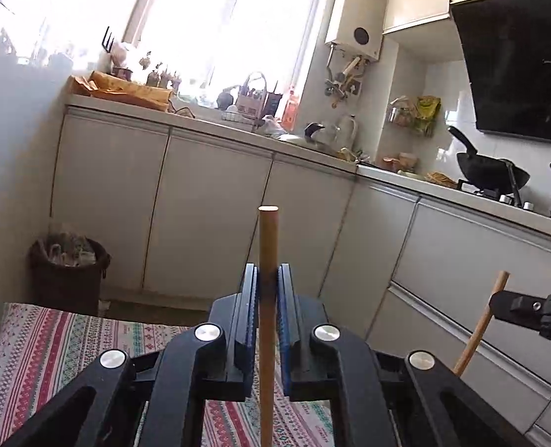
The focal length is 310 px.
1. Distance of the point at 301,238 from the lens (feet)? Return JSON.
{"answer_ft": 4.4}
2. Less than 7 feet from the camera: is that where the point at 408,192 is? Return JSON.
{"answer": true}
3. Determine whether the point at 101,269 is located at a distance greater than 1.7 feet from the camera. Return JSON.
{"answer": true}
